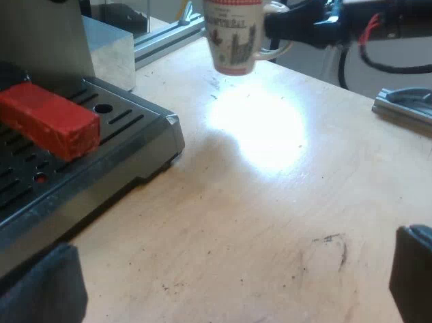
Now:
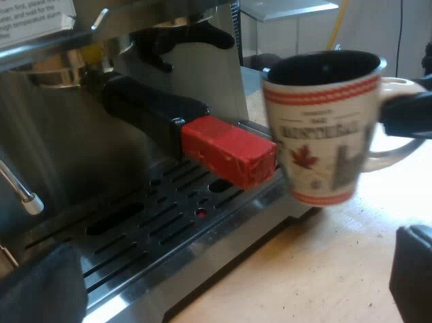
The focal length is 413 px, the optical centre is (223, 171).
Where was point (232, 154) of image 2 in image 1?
[50, 126]
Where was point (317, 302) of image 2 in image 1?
[161, 255]
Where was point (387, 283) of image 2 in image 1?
[224, 232]
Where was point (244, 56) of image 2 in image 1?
[92, 4]
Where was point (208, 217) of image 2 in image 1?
[47, 183]
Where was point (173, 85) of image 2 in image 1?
[2, 37]
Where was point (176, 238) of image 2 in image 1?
[11, 205]
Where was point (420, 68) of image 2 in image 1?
hidden
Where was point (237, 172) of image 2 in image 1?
[57, 143]
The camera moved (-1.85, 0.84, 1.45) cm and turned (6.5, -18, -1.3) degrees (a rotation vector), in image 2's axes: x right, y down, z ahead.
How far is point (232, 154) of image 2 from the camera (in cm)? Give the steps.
Same point in image 1: (50, 126)
Lens distortion: small
Corrected for the turn = (50, 126) rotated by (-6.5, 18, 1.3) degrees = (190, 173)
Parallax in x = 190 - 232 = -42 px
Pixels from centre = 190 - 223 = -33 px
Depth = (focal length · move right - pixels from centre · move ahead) / parallax = (413 · (-1.85) - (-33) · 1.45) / (-42) = (-764.05 - (-47.85)) / (-42) = -716.2 / (-42) = 17.1 cm
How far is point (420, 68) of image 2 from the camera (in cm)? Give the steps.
Same point in image 1: hidden, so can't triangulate
Depth ≈ 105.7 cm
